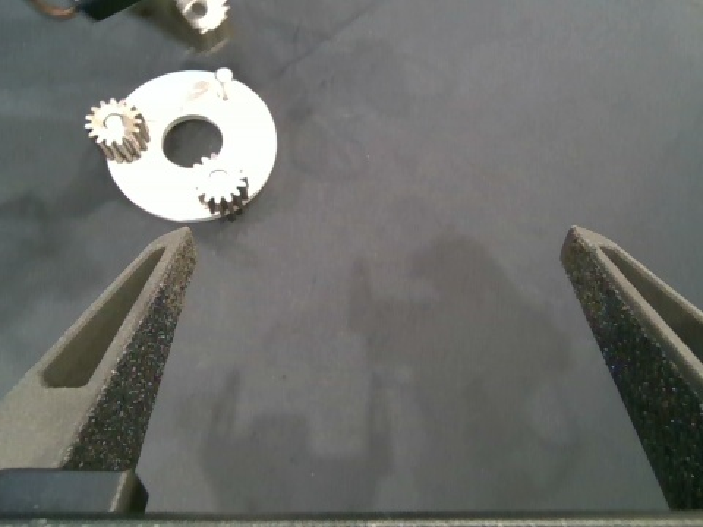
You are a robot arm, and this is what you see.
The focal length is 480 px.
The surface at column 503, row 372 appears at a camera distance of 14.7 inches.
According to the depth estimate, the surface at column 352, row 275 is 15.0 inches from the camera.
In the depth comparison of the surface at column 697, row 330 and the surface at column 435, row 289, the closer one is the surface at column 697, row 330.
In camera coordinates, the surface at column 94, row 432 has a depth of 2.8 inches.
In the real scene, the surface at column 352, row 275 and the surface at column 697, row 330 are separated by 11.7 inches, point to point.
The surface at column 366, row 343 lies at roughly 14.4 inches from the camera.
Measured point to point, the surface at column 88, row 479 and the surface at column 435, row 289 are 13.3 inches apart.
